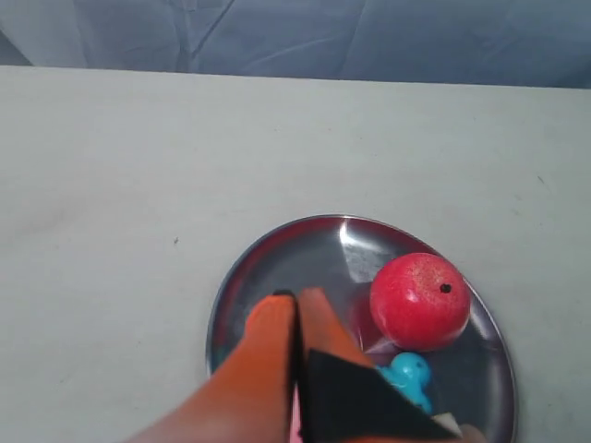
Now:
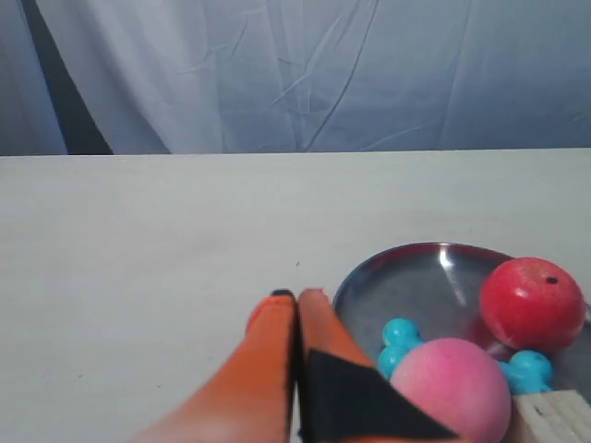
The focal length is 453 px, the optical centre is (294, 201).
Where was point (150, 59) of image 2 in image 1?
out of view
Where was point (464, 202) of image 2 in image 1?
[366, 152]
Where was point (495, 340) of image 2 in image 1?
[381, 336]
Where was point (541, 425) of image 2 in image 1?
out of view
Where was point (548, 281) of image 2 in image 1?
[441, 289]
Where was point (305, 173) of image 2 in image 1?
[189, 107]
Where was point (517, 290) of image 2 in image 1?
[410, 294]
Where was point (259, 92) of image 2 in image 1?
out of view
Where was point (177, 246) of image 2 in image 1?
[17, 220]
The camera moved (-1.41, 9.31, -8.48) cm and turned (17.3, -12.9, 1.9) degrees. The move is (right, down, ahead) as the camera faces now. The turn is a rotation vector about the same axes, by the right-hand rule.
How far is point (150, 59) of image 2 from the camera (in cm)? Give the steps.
Same point in image 1: out of view, so can't triangulate
Estimated depth ≈ 71.7 cm
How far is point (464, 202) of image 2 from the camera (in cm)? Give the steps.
Same point in image 1: (366, 152)
Lens distortion: small
With the camera's turn undone = (366, 152) rotated by (-17.3, 12.9, -1.9) degrees = (479, 288)
Shift in y = 288 − 202 = 86 px
Pixels from centre = 288 − 201 = 87 px
Depth = (focal length × move down − pixels from centre × move ahead) ÷ shift = (453 × 9.31 − 87 × (-8.48)) ÷ 86 = (4217.43 − (-737.76)) ÷ 86 = 4955.19 ÷ 86 = 57.6 cm
